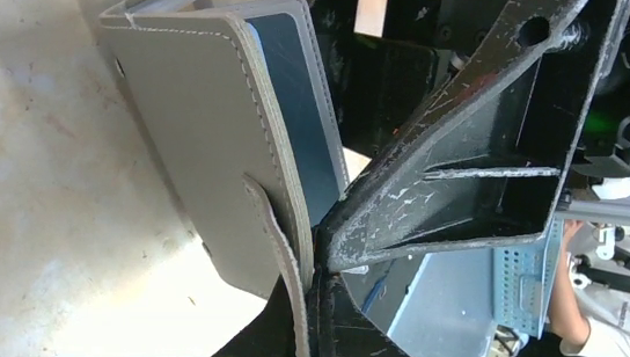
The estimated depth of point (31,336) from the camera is 0.158 meters.
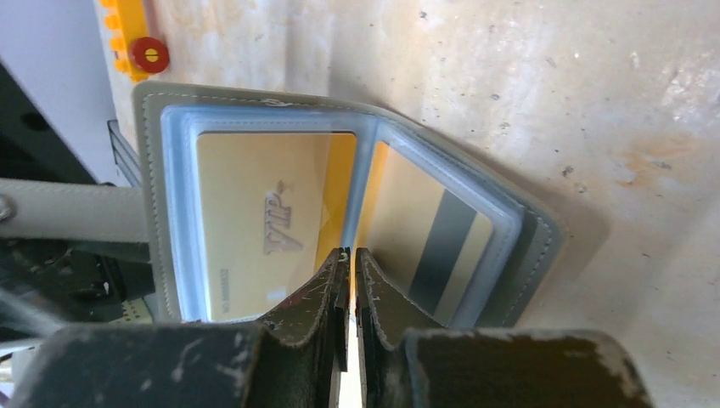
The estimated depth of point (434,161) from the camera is 0.117 meters.
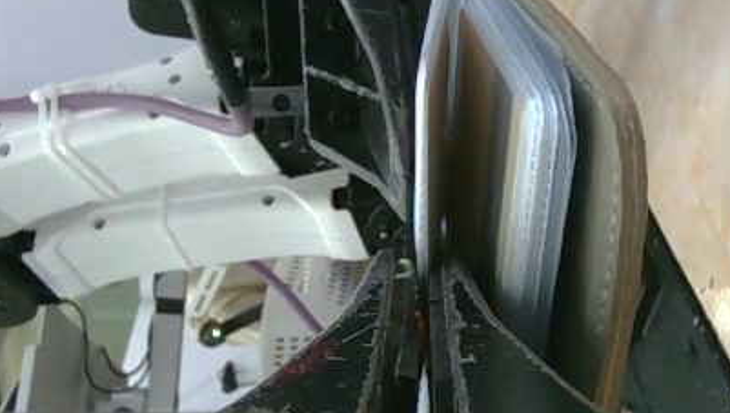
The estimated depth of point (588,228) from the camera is 0.114 meters.
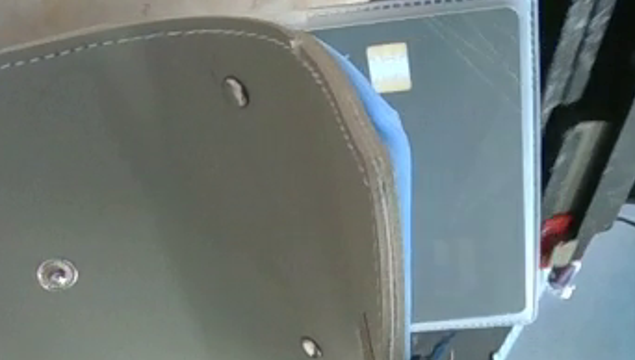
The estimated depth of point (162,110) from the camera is 0.162 meters.
